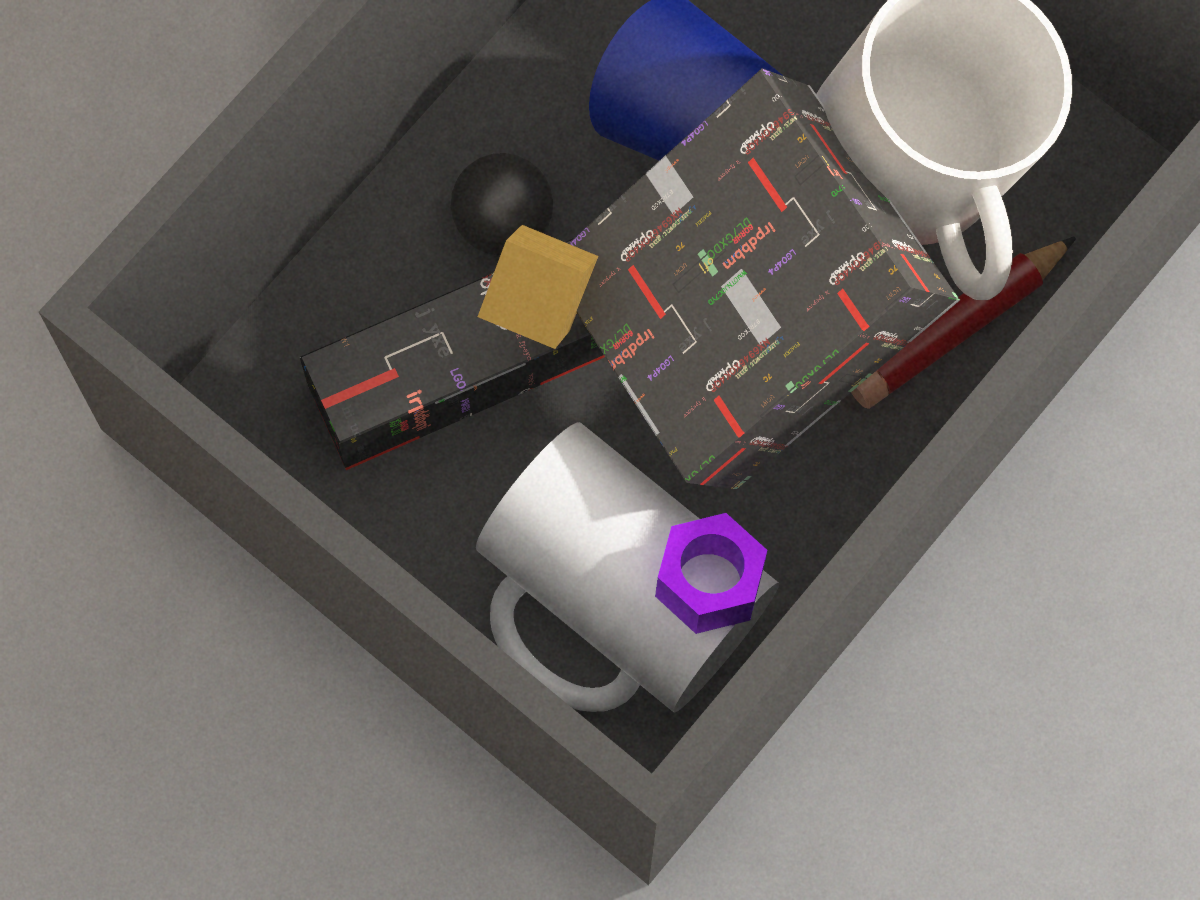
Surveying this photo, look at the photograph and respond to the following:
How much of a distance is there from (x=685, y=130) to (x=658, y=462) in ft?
0.475

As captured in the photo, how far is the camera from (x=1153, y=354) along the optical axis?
144.9cm

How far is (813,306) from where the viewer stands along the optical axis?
130.1 cm

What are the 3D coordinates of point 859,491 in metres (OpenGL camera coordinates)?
(0.109, -0.017, -1.431)

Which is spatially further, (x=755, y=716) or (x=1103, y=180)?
(x=1103, y=180)

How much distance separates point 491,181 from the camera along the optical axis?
55.91 inches

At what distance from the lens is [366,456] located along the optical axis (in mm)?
1425

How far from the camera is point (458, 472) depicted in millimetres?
1432

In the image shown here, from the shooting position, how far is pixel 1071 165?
4.815 feet

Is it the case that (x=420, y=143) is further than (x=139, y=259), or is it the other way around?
(x=420, y=143)

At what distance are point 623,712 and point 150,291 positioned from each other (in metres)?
0.263

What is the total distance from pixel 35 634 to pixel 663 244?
31.4 centimetres

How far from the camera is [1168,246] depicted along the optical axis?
1406mm

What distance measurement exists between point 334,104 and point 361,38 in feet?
0.126

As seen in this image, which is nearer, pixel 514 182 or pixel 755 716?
pixel 755 716

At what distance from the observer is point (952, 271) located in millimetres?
1349

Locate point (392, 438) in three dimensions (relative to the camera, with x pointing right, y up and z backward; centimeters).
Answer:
(-8.6, 0.5, -141.7)
